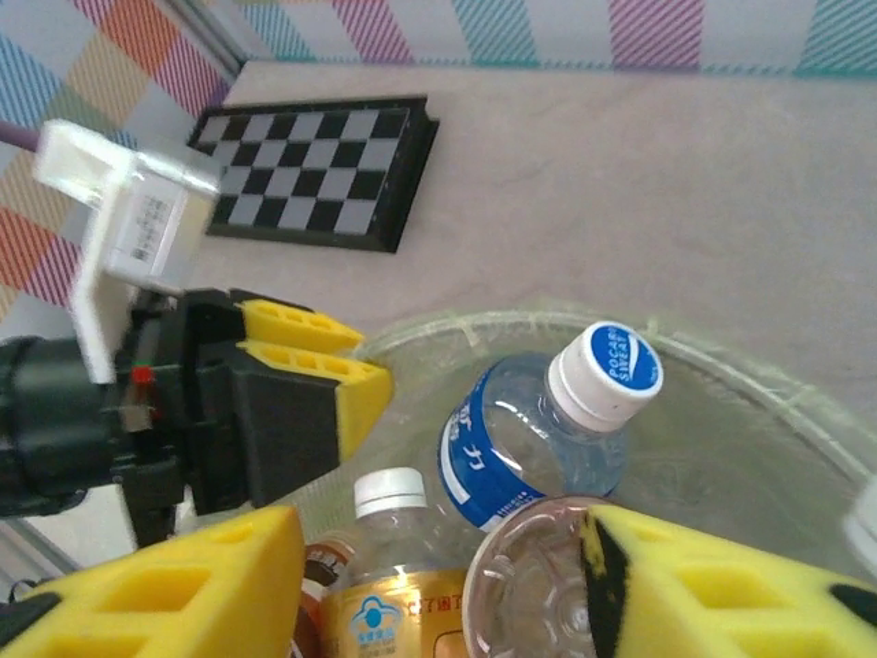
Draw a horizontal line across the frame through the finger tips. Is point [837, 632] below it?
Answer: yes
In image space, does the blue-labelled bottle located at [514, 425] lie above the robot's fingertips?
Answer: yes
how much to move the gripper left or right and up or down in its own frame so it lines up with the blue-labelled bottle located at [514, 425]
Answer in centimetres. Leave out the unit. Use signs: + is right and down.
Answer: 2.7, 4.2
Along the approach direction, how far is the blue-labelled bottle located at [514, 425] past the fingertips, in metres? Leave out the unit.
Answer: 0.089
